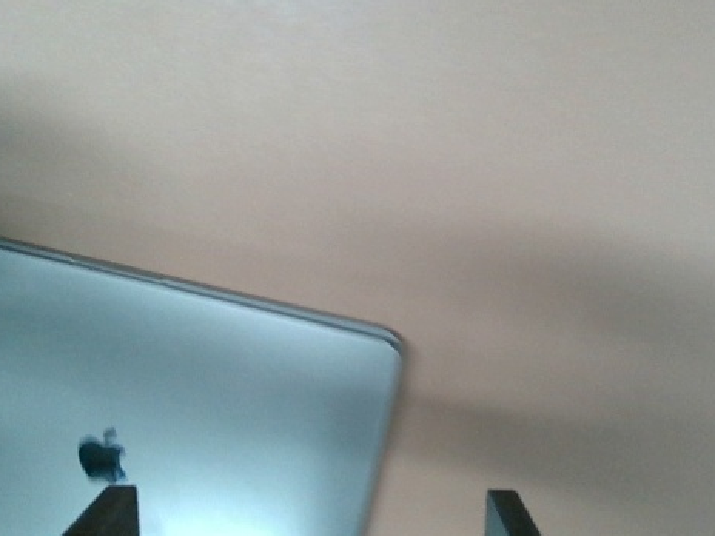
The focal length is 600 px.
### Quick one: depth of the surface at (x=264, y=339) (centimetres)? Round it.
about 31 cm

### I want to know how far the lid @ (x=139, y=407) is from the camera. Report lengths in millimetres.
about 326 mm

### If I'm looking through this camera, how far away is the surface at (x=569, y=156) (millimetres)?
about 272 mm

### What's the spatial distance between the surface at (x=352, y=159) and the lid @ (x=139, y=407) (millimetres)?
about 179 mm

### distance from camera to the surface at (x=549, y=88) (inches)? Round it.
about 11 in

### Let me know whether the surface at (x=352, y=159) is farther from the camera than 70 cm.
no

